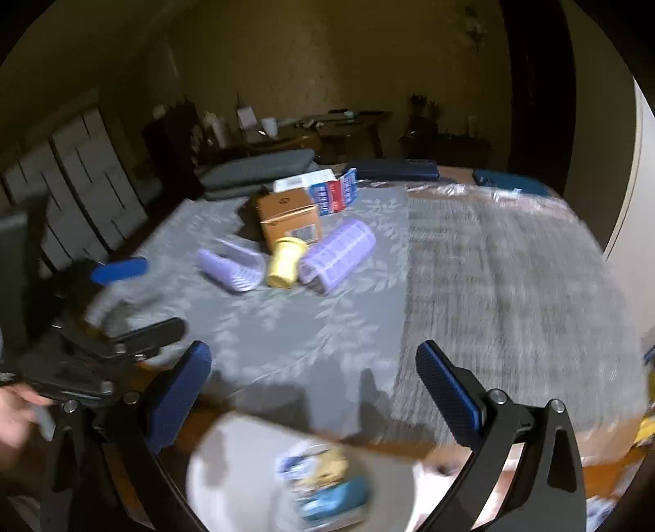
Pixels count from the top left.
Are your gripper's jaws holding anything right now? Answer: No, the gripper's jaws are open and empty.
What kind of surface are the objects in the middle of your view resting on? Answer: They are on a table covered with grey cloths, one of which has a leafy pattern.
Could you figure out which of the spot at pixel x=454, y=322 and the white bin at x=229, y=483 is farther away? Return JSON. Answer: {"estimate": "spot at pixel x=454, y=322"}
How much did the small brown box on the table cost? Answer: I can't tell from the photo.
